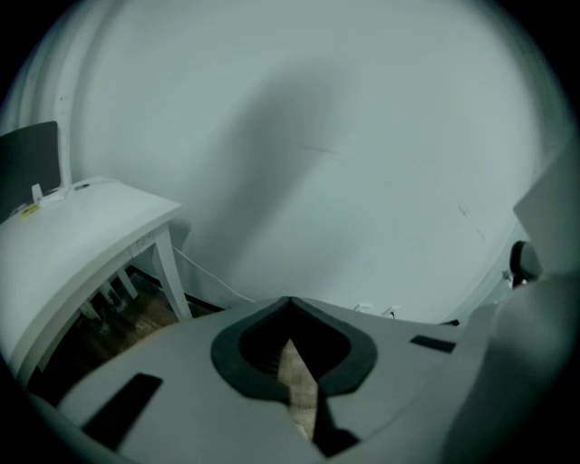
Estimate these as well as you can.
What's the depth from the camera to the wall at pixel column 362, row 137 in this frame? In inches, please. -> 11.7
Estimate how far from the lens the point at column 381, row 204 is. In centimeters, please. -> 38.1
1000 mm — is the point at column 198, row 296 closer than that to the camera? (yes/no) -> yes
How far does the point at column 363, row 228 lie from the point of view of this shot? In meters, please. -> 0.425
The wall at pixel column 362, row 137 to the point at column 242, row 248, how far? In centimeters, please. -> 52.2
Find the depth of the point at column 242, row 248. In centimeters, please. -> 48.8
